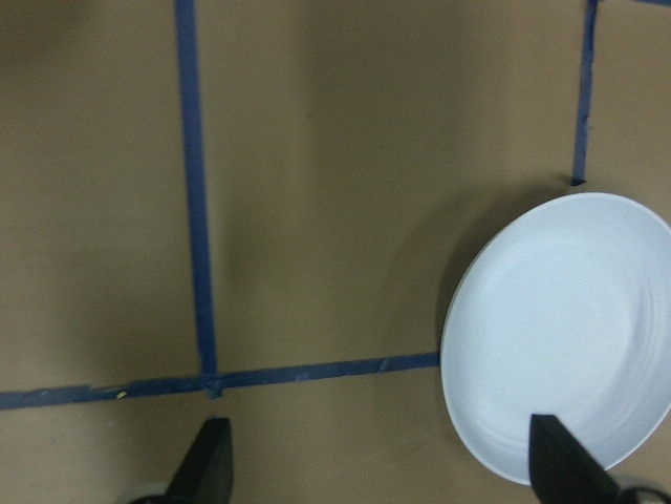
Would you need to slide right to line up with the plate near x=566, y=336? Return a boolean.

true

In the direction the gripper is pointing, how far off is the plate near x=566, y=336? No need to be exact.

about 184 mm

